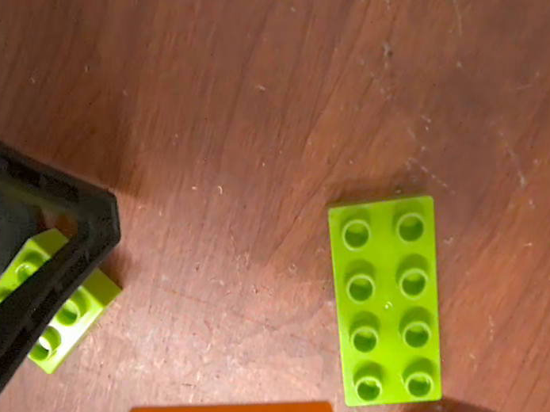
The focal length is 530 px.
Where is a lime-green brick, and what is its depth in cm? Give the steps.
Position in the image: (381, 234)
Opposite edges: (380, 202), (395, 403)
Size in pixels = √((395 − 380)² + (403 − 202)²) = 202 px
True size ≈ 6.2 cm
Distance = focal length × true size / size in pixels = 530 × 6.2 / 202 = 16.3 cm
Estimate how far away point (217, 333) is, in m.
0.189
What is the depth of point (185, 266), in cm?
18.4
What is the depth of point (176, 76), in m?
0.170
